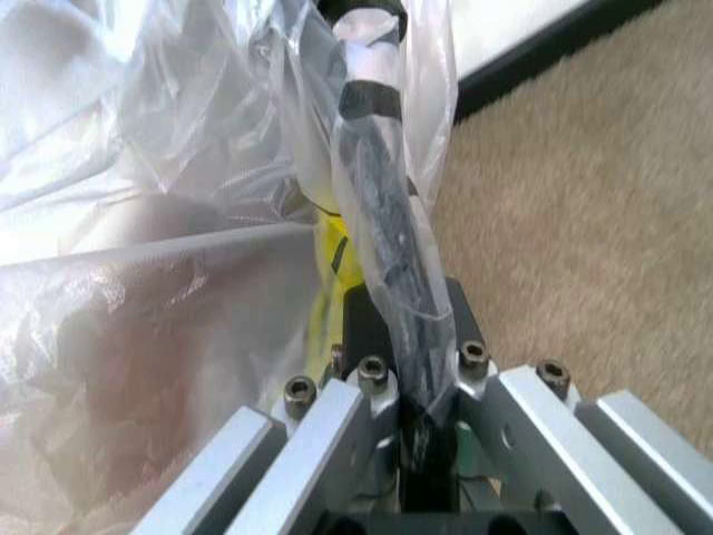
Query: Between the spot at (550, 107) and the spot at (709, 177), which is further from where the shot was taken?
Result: I think the spot at (550, 107).
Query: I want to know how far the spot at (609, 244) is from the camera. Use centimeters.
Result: It's roughly 36.3 cm from the lens.
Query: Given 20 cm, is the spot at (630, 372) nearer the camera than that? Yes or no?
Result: no
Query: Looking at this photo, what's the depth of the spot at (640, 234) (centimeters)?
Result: Looks like 35.4 cm.
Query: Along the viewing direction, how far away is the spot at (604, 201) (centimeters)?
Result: About 37.6 cm from the camera.
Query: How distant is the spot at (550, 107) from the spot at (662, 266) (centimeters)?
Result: 17.3 cm
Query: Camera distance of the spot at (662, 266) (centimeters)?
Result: It's roughly 34.0 cm from the lens.
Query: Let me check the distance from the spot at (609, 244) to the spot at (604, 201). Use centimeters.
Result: ~3.7 cm
